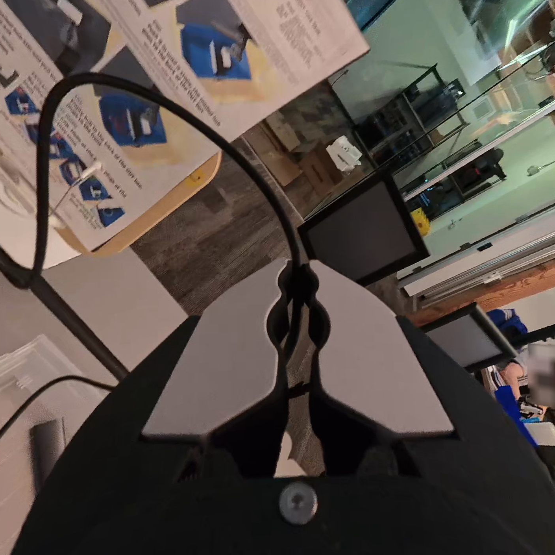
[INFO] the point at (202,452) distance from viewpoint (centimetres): 6
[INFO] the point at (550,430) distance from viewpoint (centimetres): 157
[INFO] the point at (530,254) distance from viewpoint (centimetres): 371
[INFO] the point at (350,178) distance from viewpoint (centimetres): 357
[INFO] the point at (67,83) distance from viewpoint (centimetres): 16
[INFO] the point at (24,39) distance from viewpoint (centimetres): 37
